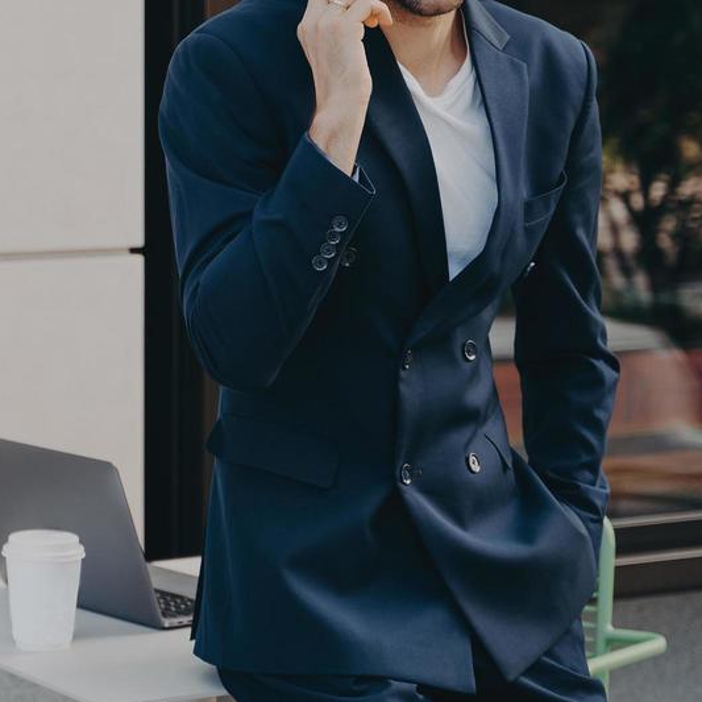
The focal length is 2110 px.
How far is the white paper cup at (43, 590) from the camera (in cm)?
261.1
